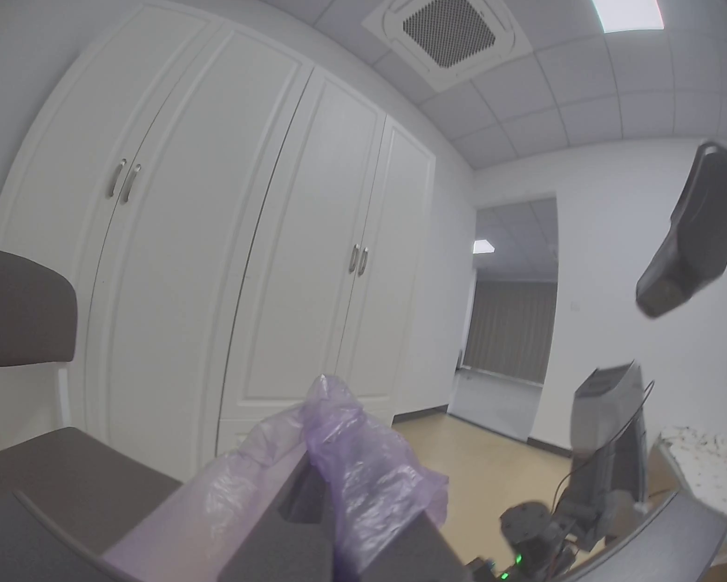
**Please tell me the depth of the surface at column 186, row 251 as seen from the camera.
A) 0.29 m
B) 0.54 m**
B

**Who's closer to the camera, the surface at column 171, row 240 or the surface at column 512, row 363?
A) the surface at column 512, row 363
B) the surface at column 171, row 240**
B

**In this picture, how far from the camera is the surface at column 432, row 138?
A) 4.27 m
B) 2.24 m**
B

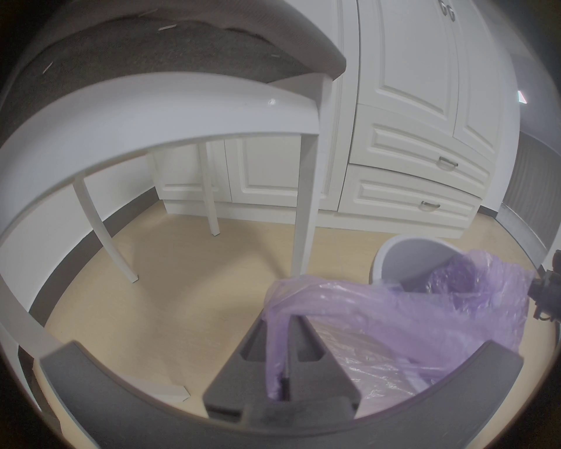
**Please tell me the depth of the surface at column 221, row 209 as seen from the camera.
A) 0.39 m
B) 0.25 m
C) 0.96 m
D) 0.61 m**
D

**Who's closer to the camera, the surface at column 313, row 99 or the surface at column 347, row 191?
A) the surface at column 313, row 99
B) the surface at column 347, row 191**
A

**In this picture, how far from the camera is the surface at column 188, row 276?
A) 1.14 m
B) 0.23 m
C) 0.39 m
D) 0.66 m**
C

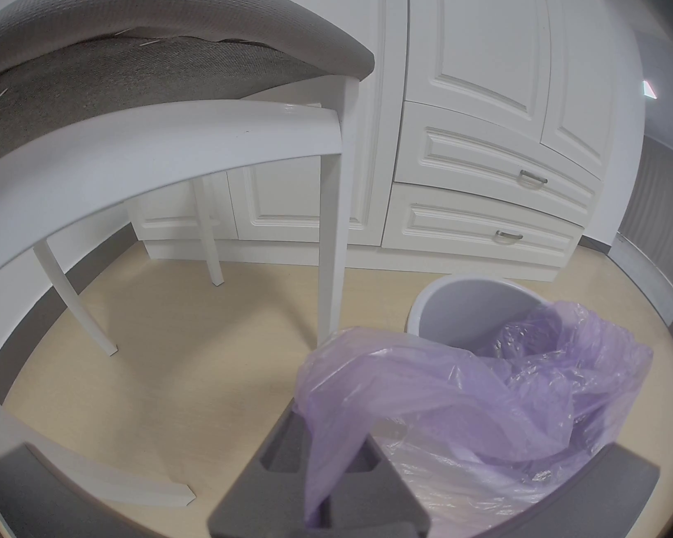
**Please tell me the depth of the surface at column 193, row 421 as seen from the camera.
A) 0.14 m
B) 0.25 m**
B

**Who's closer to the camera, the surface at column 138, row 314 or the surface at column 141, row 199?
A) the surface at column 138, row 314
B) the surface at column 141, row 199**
A

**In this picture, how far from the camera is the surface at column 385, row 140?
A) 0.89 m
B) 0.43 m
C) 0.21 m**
B

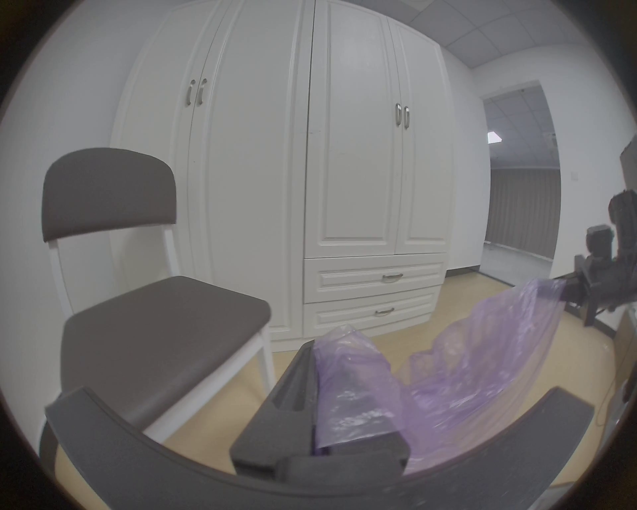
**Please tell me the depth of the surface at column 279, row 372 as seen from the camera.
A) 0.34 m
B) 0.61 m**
B

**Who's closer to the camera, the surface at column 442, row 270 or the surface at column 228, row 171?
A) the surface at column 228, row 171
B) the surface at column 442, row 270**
A

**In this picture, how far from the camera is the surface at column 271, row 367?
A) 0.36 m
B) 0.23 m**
A

